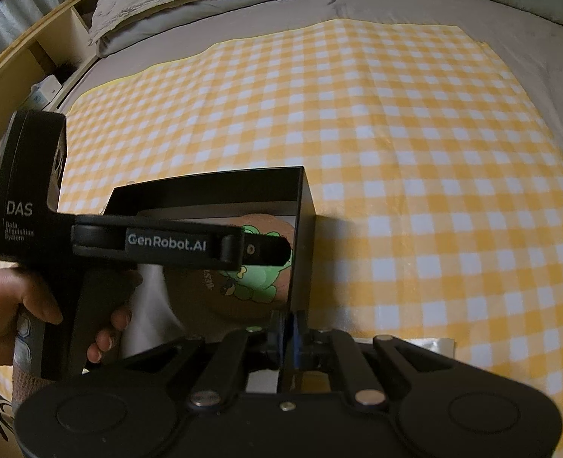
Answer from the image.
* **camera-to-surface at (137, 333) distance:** 10 in
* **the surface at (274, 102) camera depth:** 14 in
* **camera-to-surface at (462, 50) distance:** 13 in
